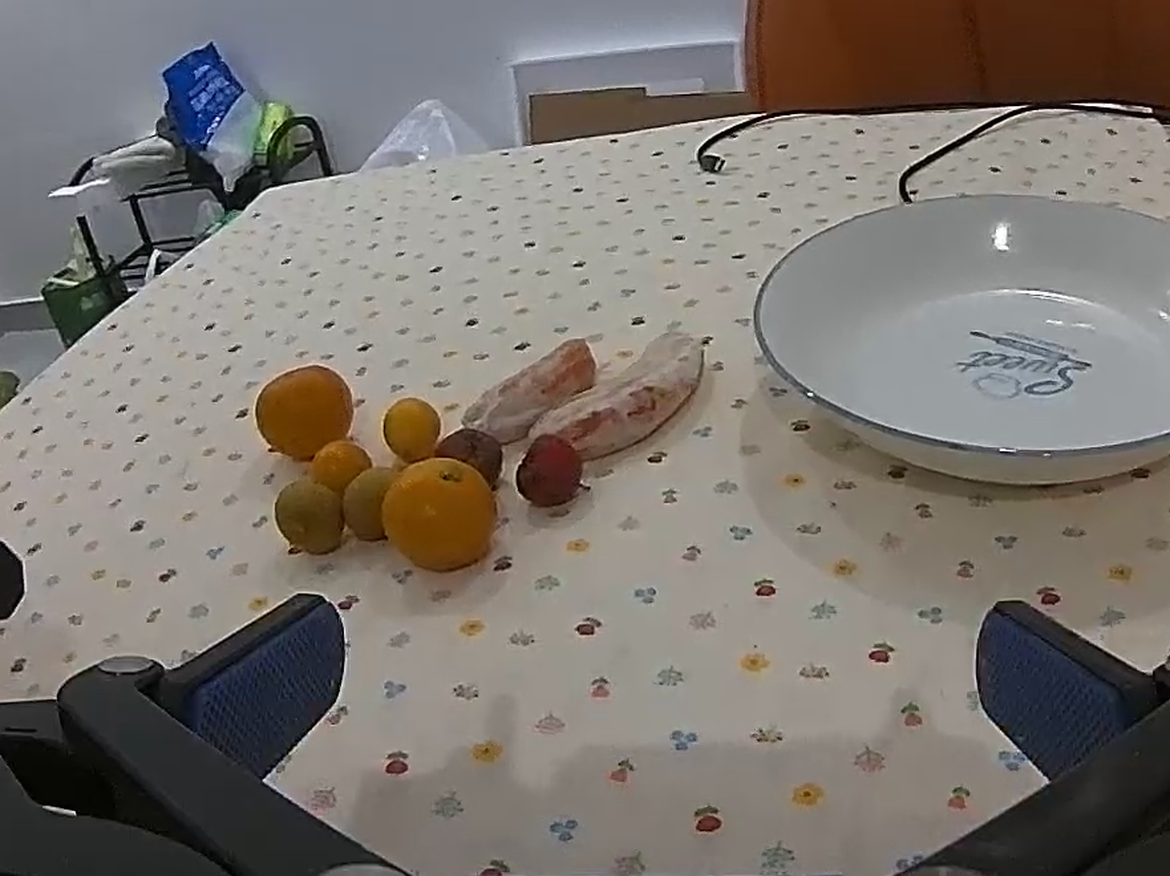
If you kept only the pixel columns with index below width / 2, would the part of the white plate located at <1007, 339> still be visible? no
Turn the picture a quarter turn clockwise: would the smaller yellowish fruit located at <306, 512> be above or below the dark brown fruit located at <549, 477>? above
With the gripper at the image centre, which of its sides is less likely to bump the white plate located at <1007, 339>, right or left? left
